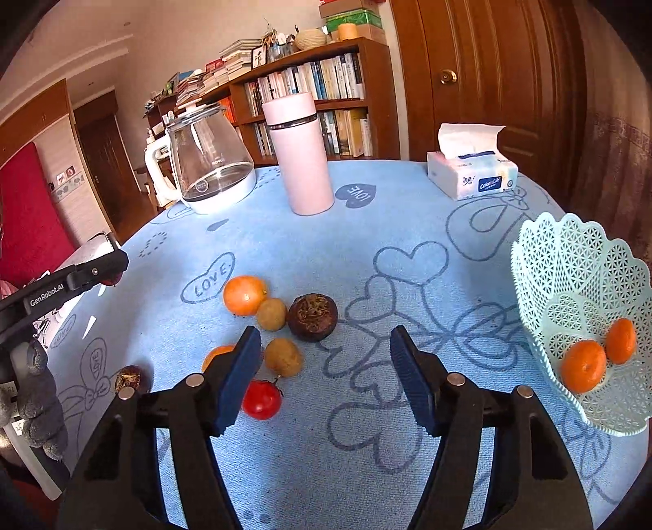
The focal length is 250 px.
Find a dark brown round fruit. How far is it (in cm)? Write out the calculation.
Pixel: (312, 311)
Endpoints: (288, 310), (336, 324)
Size in pixels = √((336 − 288)² + (324 − 310)²) = 50 px
True size ≈ 3.9 cm
Distance from the camera = focal length × true size / size in pixels = 250 × 3.9 / 50 = 19.5 cm
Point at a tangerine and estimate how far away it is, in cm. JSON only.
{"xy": [245, 294], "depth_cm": 20.8}
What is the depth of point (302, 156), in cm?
28.7
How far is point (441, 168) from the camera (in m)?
0.319
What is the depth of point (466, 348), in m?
0.158
